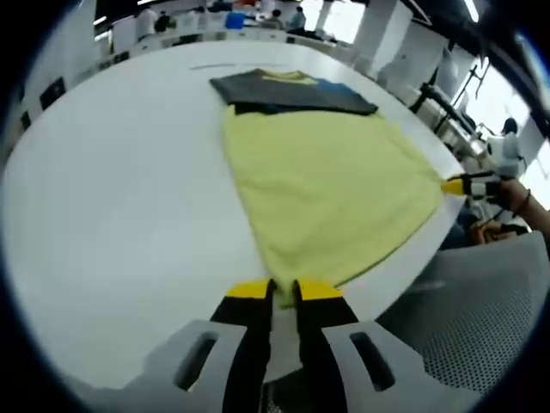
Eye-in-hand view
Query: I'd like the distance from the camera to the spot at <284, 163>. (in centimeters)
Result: I'd say 19.1 cm.
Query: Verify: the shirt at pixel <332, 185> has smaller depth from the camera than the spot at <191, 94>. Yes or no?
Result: yes
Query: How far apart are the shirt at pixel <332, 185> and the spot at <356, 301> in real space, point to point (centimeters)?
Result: Just about 11.7 cm.
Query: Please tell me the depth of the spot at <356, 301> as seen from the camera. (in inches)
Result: 4.8 in, roughly.
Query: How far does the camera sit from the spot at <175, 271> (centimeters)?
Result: Maybe 11.2 cm.
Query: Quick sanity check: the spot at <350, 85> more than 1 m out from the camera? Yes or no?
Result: no
